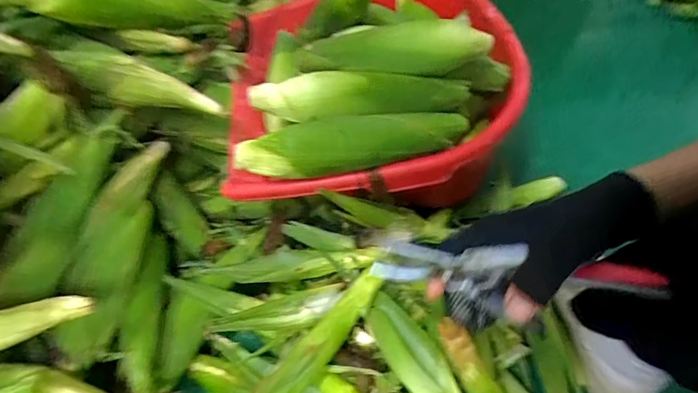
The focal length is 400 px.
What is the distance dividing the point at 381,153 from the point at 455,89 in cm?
13.7

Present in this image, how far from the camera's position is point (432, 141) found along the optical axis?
1.499ft

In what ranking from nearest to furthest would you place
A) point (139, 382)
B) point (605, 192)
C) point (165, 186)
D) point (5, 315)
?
point (605, 192)
point (5, 315)
point (139, 382)
point (165, 186)

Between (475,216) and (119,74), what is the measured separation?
0.528 metres

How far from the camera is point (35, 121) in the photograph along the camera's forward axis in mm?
435

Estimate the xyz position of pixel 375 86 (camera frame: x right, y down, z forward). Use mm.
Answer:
(32, -132, 475)

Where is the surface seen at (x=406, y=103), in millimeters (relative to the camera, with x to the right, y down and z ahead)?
(70, -114, 485)

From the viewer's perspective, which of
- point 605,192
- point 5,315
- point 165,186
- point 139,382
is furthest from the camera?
point 165,186

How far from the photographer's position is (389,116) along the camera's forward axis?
461mm

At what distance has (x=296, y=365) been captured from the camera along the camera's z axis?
434mm

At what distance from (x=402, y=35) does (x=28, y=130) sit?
434mm

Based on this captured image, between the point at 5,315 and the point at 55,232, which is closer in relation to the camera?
the point at 5,315

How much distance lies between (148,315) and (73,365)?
0.282 feet

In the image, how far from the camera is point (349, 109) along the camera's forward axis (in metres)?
0.462

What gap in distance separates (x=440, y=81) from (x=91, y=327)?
19.65 inches

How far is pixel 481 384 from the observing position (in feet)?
1.441

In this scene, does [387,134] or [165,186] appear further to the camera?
[165,186]

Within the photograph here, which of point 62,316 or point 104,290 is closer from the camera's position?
point 62,316

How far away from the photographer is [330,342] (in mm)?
456

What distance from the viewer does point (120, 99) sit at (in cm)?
47.5

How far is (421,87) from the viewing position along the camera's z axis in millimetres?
489

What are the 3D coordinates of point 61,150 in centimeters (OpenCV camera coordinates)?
(-33.5, -5.4, 46.3)

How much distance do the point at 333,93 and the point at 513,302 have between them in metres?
0.301
